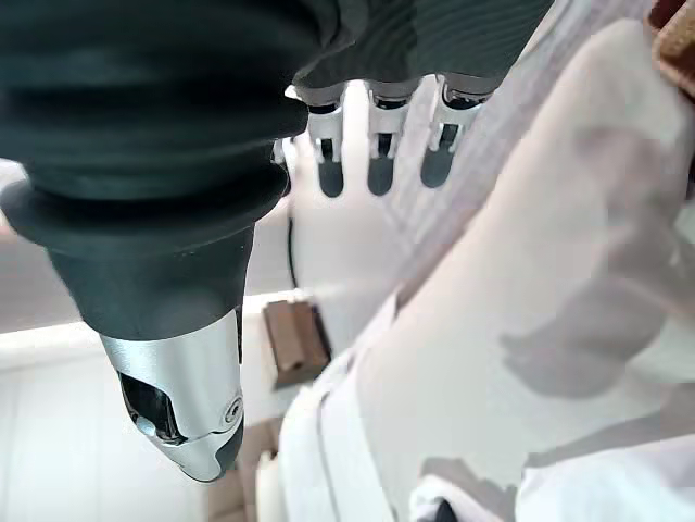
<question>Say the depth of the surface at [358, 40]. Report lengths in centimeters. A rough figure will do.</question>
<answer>approx. 7cm</answer>
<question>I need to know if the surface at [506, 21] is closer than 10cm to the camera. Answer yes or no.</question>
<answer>yes</answer>
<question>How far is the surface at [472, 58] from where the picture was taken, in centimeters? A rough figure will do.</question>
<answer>approx. 8cm</answer>
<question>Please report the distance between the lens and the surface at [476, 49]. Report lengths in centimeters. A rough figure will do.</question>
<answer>approx. 7cm</answer>
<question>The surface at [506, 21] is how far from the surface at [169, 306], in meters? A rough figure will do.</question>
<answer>approx. 0.09m</answer>
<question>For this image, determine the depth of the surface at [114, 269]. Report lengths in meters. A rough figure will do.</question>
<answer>approx. 0.06m</answer>
